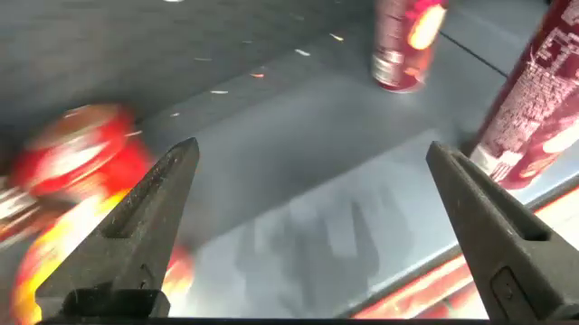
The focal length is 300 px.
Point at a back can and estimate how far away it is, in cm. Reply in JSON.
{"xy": [403, 45], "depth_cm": 33.6}
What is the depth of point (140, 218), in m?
0.083
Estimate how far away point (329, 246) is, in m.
0.298
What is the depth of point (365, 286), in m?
0.272
